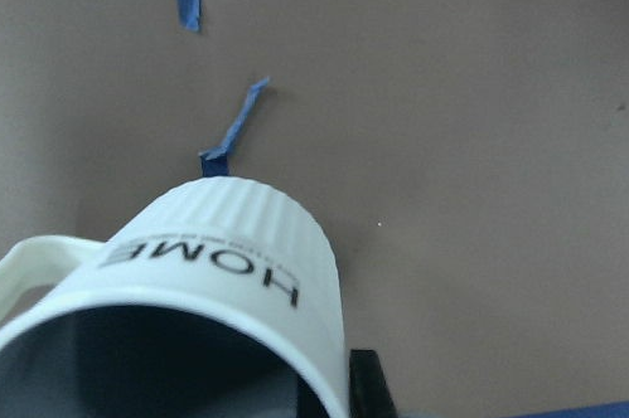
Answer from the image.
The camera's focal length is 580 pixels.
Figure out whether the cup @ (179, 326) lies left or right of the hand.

left

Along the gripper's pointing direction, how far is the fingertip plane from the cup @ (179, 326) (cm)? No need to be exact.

approximately 5cm

